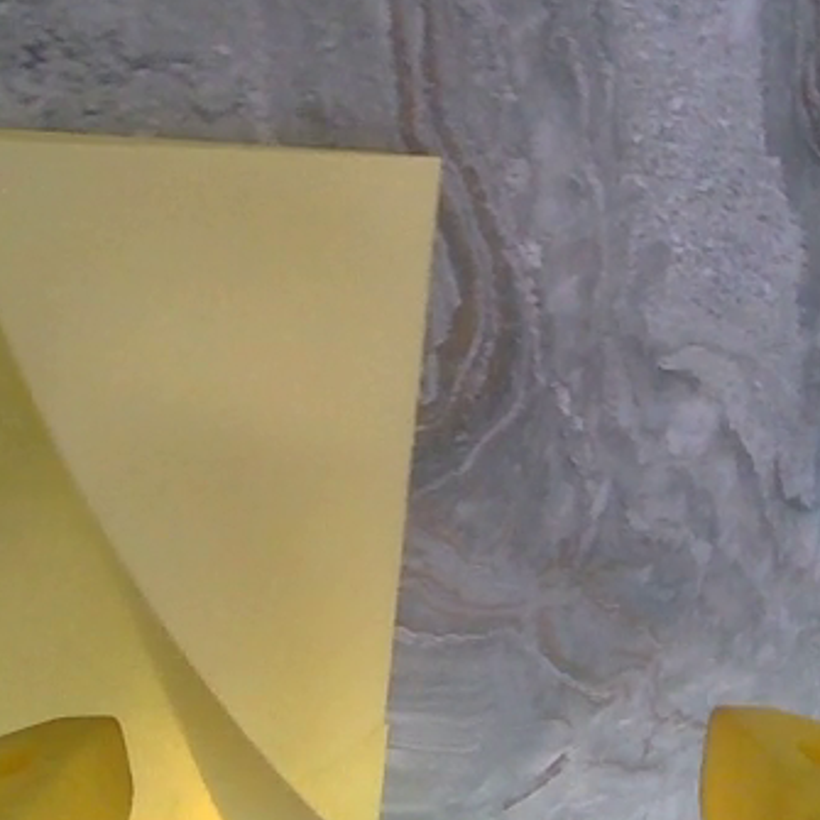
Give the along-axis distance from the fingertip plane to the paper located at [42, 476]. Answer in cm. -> 3.3 cm along the approach axis.
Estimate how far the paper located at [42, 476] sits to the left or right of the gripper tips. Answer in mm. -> 45 mm to the left, approximately.
